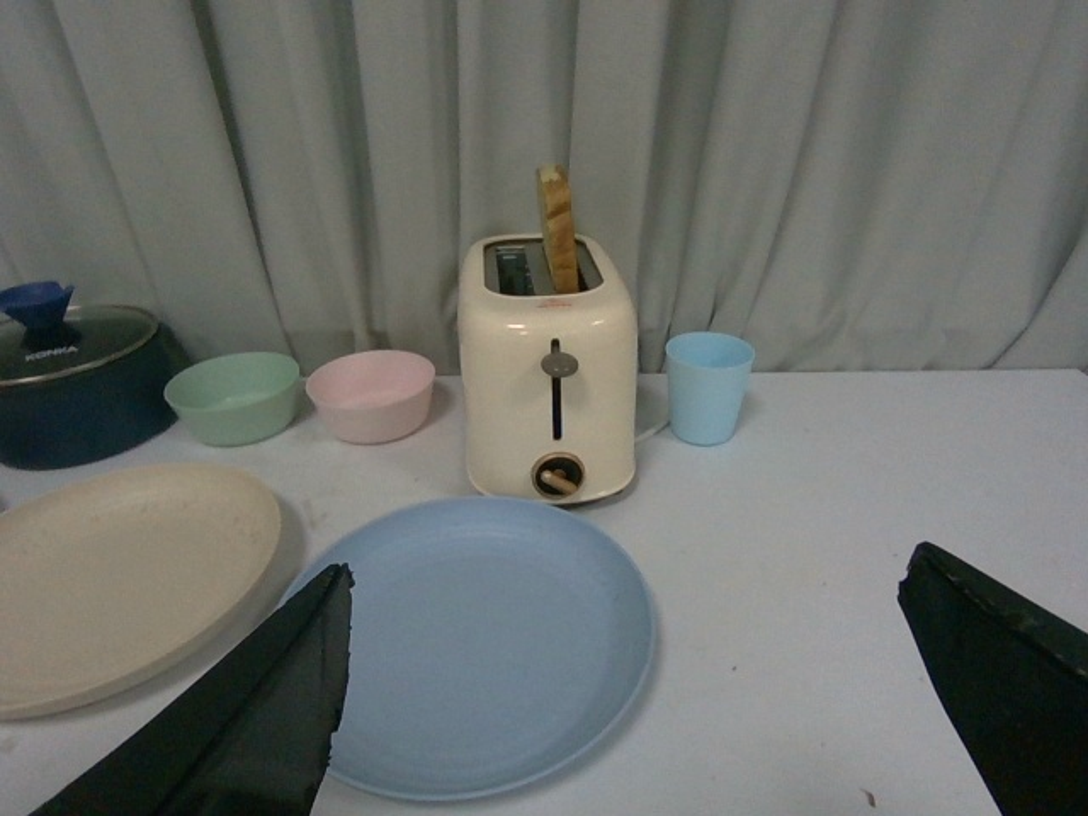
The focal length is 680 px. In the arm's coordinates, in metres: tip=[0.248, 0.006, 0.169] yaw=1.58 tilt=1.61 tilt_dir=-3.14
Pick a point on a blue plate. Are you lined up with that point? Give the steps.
Blue plate: at (475, 640)
Going straight down, the gripper lands: below the picture
Gap right in the picture ≈ -0.056 m
Gap up in the picture ≈ 0.229 m
Picture right, in the arm's axes = (cos(yaw), sin(yaw)) = (cos(1.58), sin(1.58)) = (-0.009, 1.000)
Picture up, in the arm's axes = (-sin(yaw), cos(yaw)) = (-1.000, -0.009)
Move = gap right × picture right + gap up × picture up = -0.056 × (-0.009, 1.000) + 0.229 × (-1.000, -0.009) = (-0.228, -0.058) m
New position = tip + move = (0.248, 0.006) + (-0.228, -0.058) = (0.020, -0.052) m
Length of the move = √((-0.228)² + (-0.058)²) = 0.235 m
Lined up (within 0.02 m)? 0.235 ≥ 0.02, so no
